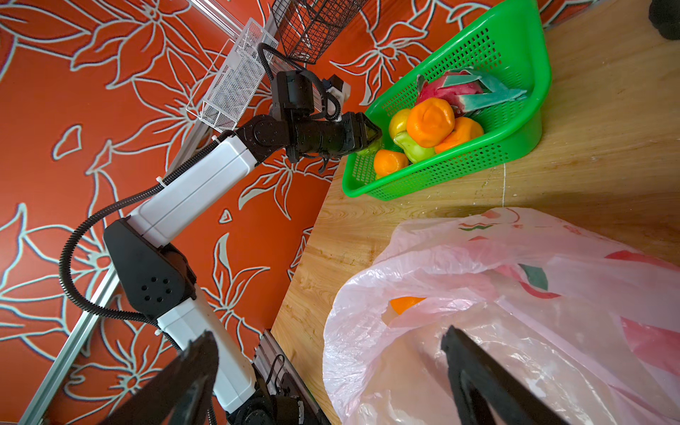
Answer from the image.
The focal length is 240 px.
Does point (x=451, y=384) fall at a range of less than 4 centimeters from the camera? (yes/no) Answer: no
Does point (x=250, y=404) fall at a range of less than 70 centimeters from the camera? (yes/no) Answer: yes
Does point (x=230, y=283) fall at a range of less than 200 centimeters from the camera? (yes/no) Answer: yes
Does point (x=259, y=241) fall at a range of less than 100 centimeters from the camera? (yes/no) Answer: yes
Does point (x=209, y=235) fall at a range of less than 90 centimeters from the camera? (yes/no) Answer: yes
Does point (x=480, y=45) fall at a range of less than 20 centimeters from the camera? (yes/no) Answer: no
